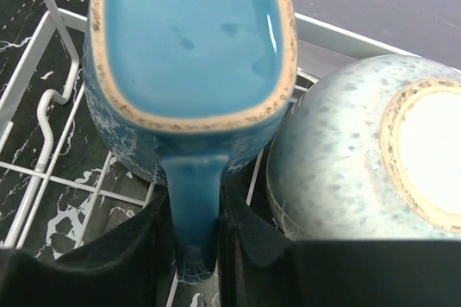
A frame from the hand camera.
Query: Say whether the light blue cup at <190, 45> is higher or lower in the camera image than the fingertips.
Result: In the camera image, the light blue cup at <190, 45> appears higher than the fingertips.
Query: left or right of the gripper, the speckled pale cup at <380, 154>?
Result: Easy: right.
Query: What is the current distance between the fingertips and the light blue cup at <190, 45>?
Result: Distance is 7.7 cm.
